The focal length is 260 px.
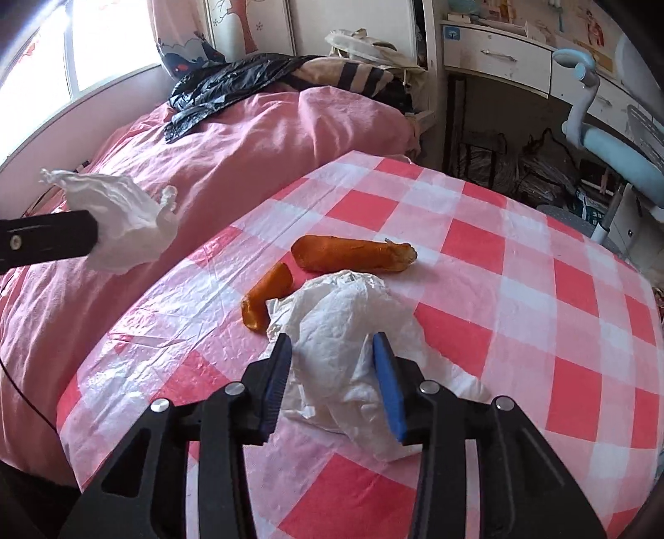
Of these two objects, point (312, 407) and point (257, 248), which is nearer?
point (312, 407)

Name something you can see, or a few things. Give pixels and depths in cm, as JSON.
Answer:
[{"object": "crumpled white tissue", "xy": [120, 226], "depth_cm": 7.8}, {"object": "bigger crumpled white paper", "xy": [345, 328], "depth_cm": 11.5}]

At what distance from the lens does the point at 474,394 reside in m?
0.111

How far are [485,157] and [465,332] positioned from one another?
1179mm

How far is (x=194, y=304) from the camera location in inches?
7.04

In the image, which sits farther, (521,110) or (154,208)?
(521,110)

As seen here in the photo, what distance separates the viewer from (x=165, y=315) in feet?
0.567

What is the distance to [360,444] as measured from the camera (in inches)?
4.04

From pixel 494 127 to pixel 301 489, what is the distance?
1.594 meters

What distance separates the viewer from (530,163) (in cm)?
85.2

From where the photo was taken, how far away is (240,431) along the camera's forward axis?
2.47 inches

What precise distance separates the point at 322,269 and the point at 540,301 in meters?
0.176

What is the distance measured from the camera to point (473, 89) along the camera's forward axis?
0.932 m

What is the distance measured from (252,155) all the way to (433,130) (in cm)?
83.9

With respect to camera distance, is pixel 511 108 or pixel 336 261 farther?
pixel 511 108

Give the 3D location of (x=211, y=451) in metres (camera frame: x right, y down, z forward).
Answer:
(-0.031, 0.044, 0.049)

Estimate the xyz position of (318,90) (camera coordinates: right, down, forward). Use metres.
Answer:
(-0.026, -0.377, 0.410)

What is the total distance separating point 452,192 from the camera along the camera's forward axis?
255mm
